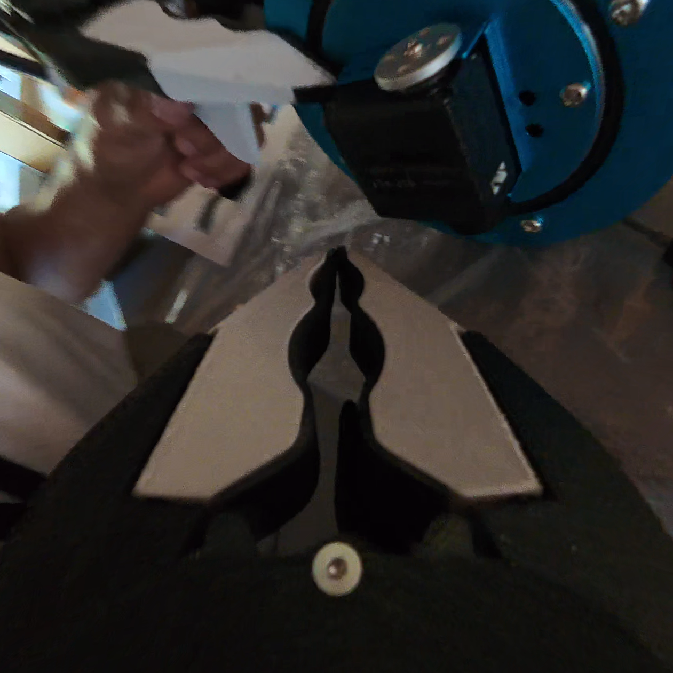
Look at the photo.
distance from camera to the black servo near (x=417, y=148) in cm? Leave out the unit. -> 10.2
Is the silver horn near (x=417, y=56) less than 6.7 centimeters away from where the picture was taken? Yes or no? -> no
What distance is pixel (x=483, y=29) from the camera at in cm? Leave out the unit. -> 8.8
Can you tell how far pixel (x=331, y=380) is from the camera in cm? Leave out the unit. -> 20.2
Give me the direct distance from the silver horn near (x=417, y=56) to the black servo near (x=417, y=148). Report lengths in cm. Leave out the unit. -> 2.0
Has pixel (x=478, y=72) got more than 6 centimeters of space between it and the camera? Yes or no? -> yes
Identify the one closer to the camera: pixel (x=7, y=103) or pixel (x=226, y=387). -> pixel (x=226, y=387)
